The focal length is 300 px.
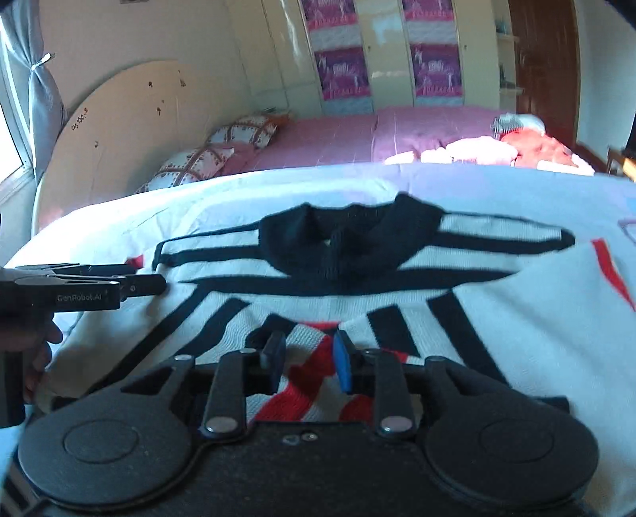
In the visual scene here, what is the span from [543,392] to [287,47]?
101.21 inches

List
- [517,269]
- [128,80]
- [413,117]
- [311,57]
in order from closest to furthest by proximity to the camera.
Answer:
[517,269] < [128,80] < [413,117] < [311,57]

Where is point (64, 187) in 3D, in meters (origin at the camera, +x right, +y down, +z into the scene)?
(-0.947, -0.321, 0.803)

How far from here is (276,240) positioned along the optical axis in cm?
24.9

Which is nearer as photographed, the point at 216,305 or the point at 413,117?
the point at 216,305

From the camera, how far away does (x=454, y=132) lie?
106.5 centimetres

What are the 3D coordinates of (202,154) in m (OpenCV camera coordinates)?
(-0.452, -0.484, 1.104)

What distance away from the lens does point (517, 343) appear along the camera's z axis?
0.13 m

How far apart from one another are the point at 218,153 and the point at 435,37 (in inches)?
73.78

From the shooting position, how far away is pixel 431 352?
14.2 cm

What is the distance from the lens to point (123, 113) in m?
1.01

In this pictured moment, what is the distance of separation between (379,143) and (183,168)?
0.79 meters

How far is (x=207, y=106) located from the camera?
1.60 meters

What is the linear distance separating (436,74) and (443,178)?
7.332ft

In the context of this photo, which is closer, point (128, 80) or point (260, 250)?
point (260, 250)

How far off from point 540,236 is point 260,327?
0.736ft

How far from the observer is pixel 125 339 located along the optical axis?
190mm

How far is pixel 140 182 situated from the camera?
1.19 meters

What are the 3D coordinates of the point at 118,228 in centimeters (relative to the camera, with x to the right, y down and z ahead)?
(-28.7, -6.5, 37.0)

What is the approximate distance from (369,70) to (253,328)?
2.40 m

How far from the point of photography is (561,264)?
15.3 cm

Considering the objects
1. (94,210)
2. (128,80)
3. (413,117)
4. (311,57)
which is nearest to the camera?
(94,210)

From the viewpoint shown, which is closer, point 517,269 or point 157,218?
point 517,269
